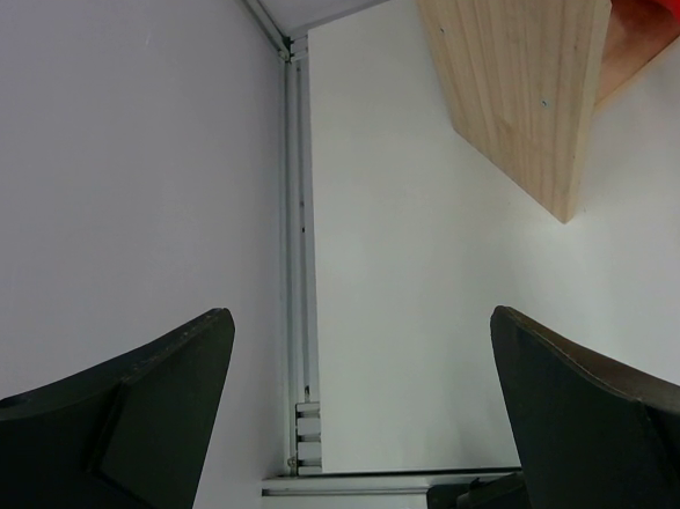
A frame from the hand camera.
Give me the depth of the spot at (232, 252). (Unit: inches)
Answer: The spot at (232, 252) sits about 23.5 in away.
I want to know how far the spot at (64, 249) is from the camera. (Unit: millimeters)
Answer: 376 mm.
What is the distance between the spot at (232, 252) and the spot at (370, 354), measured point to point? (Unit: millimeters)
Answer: Somewhere around 221 mm.
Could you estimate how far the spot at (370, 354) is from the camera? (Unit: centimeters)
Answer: Close to 56.7 cm.
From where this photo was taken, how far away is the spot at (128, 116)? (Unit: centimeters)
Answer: Maybe 46.9 cm.
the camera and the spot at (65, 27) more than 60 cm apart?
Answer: No
